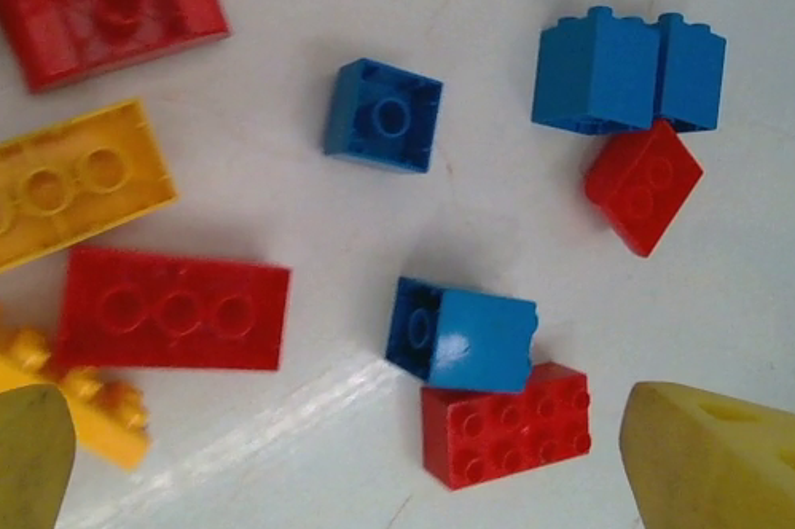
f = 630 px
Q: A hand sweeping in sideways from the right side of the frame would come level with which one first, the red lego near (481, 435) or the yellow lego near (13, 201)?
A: The red lego
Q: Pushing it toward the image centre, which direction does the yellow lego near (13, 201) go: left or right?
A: Right
